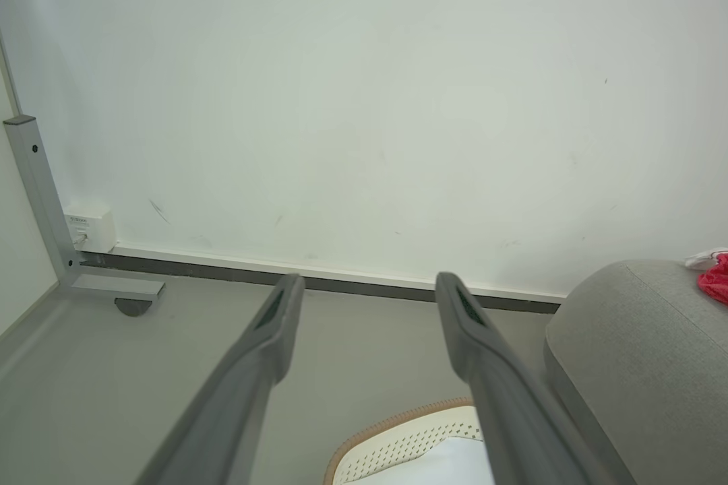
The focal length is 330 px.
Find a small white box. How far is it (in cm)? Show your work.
Location: (89, 228)
Edge pixels: (87, 205), (94, 252)
Size in the image = sqrt((94 - 87)^2 + (252 - 205)^2) = 48 px
Actual size ≈ 10.4 cm
Depth = focal length * actual size / size in the image = 330 * 10.4 / 48 = 71.5 cm
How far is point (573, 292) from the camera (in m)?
0.654
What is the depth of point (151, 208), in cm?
71.3
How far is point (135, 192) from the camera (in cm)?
69.2
